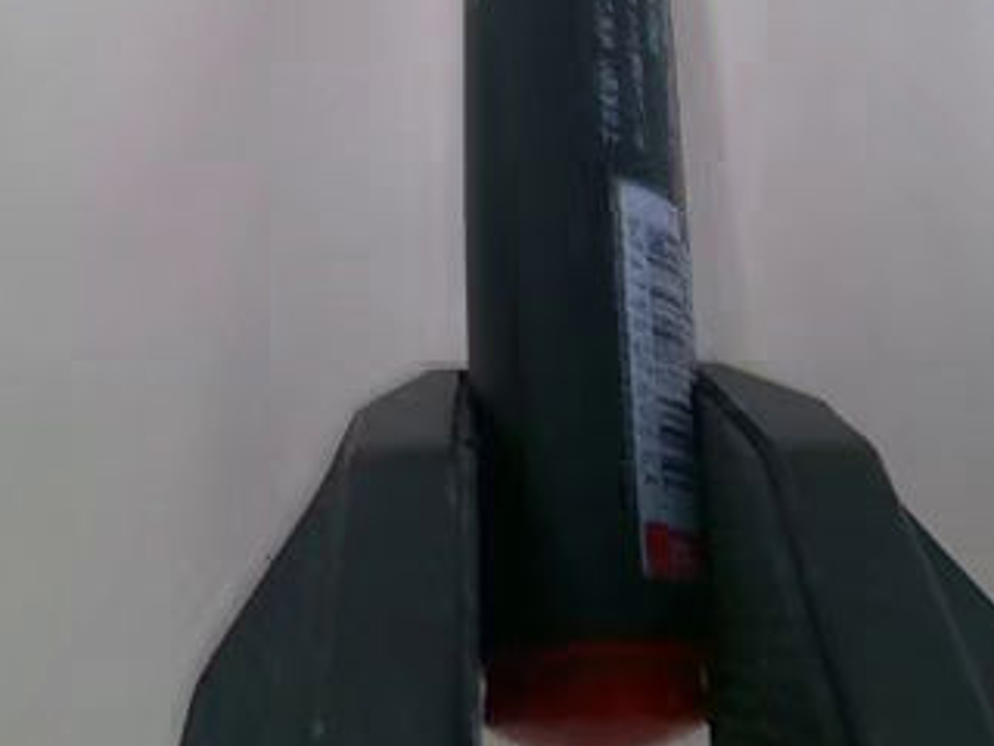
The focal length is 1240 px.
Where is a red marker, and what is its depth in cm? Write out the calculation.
Pixel: (569, 94)
Edges: (468, 165), (679, 154)
Size in pixels = sqrt((679 - 468)**2 + (165 - 154)**2) = 211 px
Real size ~ 1.6 cm
Depth = focal length * real size / size in pixels = 1240 * 1.6 / 211 = 9.4 cm
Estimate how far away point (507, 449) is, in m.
0.085
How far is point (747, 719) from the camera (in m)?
0.072
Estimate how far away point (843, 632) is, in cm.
6.3
